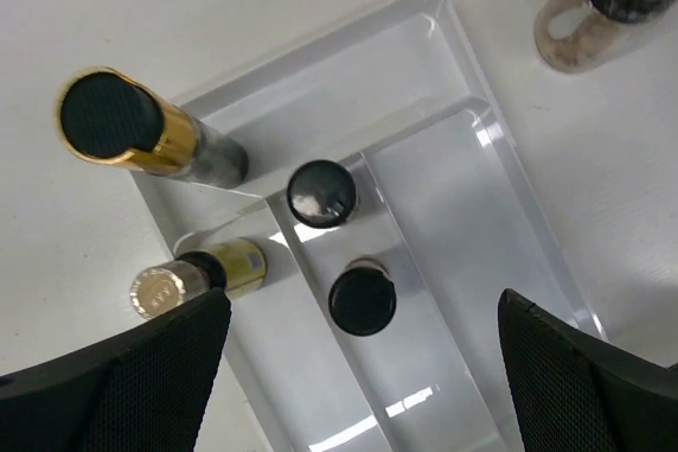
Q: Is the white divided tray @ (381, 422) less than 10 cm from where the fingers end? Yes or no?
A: no
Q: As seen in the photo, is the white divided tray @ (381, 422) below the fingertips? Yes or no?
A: yes
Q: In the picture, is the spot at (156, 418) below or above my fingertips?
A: below
